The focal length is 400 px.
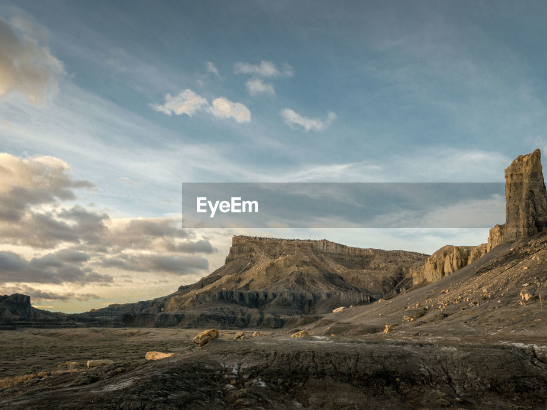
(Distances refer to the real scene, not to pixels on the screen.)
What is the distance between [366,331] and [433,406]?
29478mm

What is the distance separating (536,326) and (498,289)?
52.2 feet

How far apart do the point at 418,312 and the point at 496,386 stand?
29703 millimetres

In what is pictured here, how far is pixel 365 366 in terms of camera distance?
59.6 feet

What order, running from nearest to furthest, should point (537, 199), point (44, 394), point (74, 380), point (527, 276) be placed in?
point (44, 394)
point (74, 380)
point (527, 276)
point (537, 199)

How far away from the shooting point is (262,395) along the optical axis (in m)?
15.9

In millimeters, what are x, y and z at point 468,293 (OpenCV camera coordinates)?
(22677, 10288, 45823)

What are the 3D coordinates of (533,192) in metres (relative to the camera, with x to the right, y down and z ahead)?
(38.56, -1.79, 57.76)

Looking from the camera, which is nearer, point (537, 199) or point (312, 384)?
point (312, 384)

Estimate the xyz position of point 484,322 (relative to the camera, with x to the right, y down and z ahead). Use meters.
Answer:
(17.39, 9.71, 32.32)

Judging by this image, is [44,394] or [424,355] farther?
[424,355]

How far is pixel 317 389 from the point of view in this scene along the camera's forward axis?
54.7 feet

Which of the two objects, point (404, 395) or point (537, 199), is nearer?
point (404, 395)

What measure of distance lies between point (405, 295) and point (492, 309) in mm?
25362

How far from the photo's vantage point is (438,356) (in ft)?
62.9

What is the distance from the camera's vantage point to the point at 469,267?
195 feet

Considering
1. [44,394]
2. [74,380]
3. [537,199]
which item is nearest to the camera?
[44,394]

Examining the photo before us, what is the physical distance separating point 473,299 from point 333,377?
3140cm

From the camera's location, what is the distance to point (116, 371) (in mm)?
19316

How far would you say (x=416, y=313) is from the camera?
46.0 meters

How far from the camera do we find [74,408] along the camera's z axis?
13.3m

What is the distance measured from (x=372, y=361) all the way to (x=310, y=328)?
53.2 m

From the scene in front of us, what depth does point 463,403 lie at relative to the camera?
616 inches
